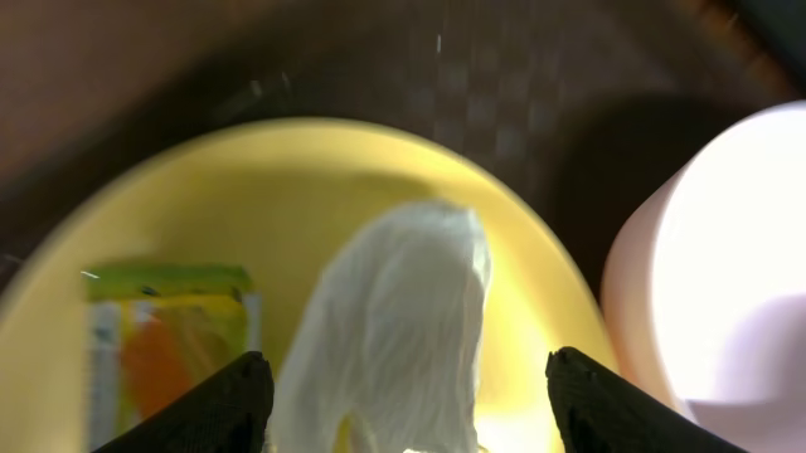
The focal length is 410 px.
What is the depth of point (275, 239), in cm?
14.4
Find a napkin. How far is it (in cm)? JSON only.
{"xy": [403, 302], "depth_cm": 11.5}
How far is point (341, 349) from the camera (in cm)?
11.2
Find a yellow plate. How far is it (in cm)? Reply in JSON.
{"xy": [253, 178], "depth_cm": 13.9}
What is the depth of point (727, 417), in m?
0.14
